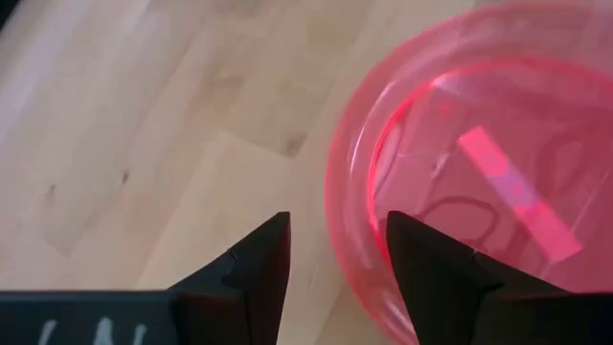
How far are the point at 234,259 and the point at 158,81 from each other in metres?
0.15

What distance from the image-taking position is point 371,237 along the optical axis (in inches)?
5.36

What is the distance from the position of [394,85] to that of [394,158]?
0.04m

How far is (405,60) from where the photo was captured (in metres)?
0.15

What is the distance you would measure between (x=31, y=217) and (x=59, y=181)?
0.086ft

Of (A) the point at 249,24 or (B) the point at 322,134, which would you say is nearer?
(B) the point at 322,134

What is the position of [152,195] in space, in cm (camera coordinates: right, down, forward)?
(-8.4, 1.0, 16.6)

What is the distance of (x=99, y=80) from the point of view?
193mm

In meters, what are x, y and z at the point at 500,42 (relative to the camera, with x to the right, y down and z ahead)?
(0.090, -0.062, 0.144)

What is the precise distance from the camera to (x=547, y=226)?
123 mm

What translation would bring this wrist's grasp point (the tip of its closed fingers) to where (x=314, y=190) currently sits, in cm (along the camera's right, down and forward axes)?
(-0.8, -1.2, 3.8)

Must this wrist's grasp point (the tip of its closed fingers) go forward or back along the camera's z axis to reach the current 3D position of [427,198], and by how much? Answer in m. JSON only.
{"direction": "forward", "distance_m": 0.025}

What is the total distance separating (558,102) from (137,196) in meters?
0.21

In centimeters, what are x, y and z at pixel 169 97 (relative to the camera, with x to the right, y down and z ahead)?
(-8.1, -4.5, 17.9)

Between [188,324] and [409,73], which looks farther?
[409,73]

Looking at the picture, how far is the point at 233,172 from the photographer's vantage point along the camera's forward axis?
15.9 centimetres

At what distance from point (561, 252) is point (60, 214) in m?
0.25

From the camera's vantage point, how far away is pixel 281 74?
16.6cm

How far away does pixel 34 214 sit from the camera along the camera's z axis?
0.18 m

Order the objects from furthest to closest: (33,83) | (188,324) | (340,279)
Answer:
1. (33,83)
2. (340,279)
3. (188,324)

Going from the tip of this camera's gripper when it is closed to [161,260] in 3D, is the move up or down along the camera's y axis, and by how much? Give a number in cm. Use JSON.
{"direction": "down", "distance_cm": 2.4}

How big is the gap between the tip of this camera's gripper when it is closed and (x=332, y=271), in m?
0.04

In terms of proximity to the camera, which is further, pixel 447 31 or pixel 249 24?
pixel 249 24

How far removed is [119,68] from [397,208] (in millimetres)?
186

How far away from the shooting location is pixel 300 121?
0.16m

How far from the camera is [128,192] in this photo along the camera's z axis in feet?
0.56

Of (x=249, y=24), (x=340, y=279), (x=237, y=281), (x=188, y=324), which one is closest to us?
(x=188, y=324)
